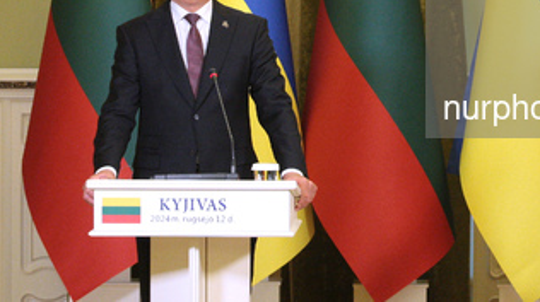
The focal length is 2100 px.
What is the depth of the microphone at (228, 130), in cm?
558.6
